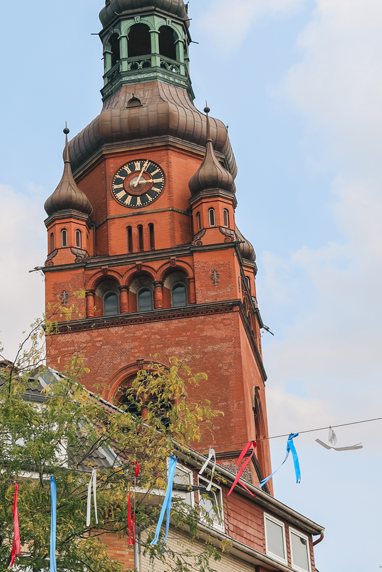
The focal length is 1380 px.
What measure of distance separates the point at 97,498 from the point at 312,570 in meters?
18.8

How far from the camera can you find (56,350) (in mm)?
64642

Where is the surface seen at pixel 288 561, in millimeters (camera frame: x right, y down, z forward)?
(2487, 7041, 35365)

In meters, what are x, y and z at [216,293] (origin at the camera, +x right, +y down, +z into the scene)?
(1.18, 0.33, 63.02)

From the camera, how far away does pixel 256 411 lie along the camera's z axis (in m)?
64.2

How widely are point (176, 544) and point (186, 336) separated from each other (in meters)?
33.7

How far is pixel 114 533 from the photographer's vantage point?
20.4 metres

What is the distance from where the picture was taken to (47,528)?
18916 mm

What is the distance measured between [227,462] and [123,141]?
22257mm

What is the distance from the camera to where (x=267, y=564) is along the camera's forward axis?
106 feet

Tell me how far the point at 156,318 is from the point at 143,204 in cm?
752

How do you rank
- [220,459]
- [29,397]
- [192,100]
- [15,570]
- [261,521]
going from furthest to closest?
[192,100] > [220,459] > [261,521] > [29,397] > [15,570]

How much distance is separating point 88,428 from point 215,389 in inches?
1547

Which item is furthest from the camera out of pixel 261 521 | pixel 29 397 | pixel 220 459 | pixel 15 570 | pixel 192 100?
pixel 192 100

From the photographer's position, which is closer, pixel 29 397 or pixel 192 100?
pixel 29 397

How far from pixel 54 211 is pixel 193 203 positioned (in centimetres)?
682

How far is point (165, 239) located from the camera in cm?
6615

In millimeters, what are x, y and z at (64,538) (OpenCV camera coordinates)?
(-1776, 3558, 19377)

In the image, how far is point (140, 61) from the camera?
75.1 m

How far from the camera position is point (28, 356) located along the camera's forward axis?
20495 millimetres

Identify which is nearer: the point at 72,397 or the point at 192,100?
the point at 72,397

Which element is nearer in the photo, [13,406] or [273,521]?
[13,406]

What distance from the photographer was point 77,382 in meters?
20.5
